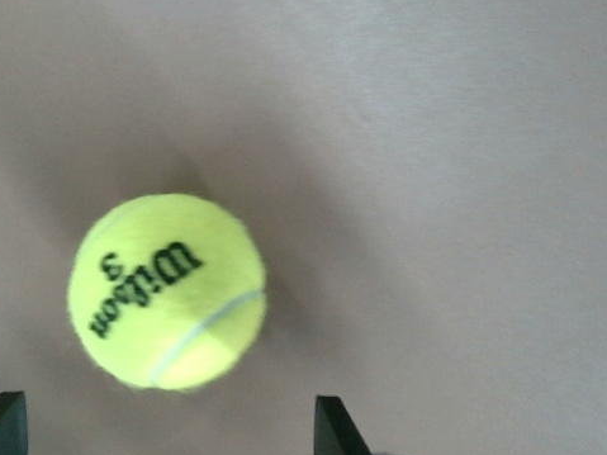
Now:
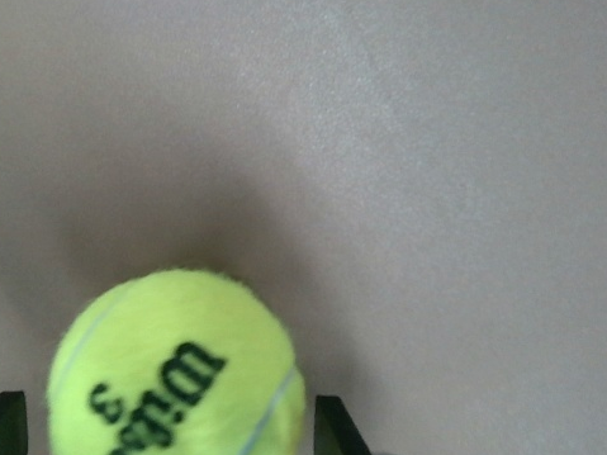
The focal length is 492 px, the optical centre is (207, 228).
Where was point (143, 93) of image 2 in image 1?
[94, 48]
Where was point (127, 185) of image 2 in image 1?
[90, 126]
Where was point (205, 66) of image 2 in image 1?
[141, 20]
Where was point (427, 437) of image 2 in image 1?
[352, 314]
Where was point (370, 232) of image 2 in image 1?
[289, 148]
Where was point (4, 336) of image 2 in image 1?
[10, 256]
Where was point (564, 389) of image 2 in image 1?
[461, 267]
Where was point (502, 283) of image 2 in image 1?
[403, 182]
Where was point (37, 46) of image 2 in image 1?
[5, 17]
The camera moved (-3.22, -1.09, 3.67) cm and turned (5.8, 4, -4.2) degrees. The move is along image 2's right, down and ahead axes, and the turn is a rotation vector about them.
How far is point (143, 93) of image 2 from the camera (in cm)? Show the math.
In image 1: (94, 48)
Lens distortion: small
With the camera's turn undone = (94, 48) rotated by (-5.8, -4, 4.2) degrees = (73, 91)
Parallax in x = 73 − 143 = -70 px
Pixels from centre = 73 − 207 = -134 px
Depth = (focal length × move right − pixels from centre × move ahead) ÷ parallax = (492 × (-3.22) − (-134) × 3.67) ÷ (-70) = (-1584.24 − (-491.78)) ÷ (-70) = -1092.46 ÷ (-70) = 15.6 cm
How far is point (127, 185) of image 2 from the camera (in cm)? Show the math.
In image 1: (90, 126)
Lens distortion: small
With the camera's turn undone = (90, 126) rotated by (-5.8, -4, 4.2) degrees = (61, 166)
Parallax in x = 61 − 127 = -66 px
Pixels from centre = 61 − 207 = -146 px
Depth = (focal length × move right − pixels from centre × move ahead) ÷ parallax = (492 × (-3.22) − (-146) × 3.67) ÷ (-66) = (-1584.24 − (-535.82)) ÷ (-66) = -1048.42 ÷ (-66) = 15.9 cm
